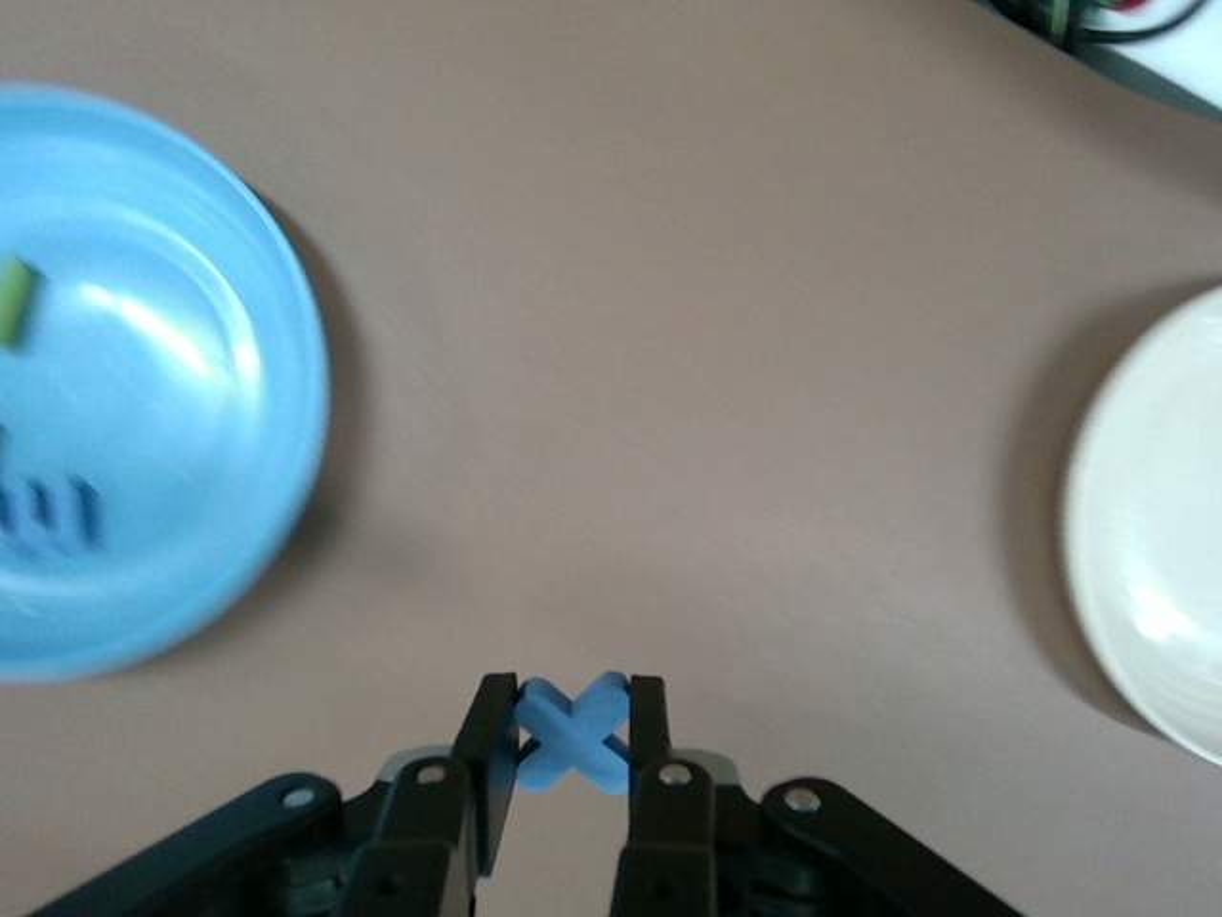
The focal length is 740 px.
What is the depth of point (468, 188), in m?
0.289
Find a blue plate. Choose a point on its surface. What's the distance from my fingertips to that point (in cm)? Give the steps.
Where the fingertips would meet: at (570, 746), depth: about 16.4 cm
Blue plate: at (163, 377), depth: about 27.3 cm
Forward = object depth - fingertip depth = 27.3 - 16.4 = 10.9 cm
Right of the fingertips: about -15.9 cm
Down from the fingertips: about -9.6 cm
Distance = sqrt(forward^2 + right^2 + down^2) = sqrt(10.9^2 + (-15.9)^2 + (-9.6)^2) = 21.5 cm
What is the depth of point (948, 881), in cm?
9.3
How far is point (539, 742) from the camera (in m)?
0.152
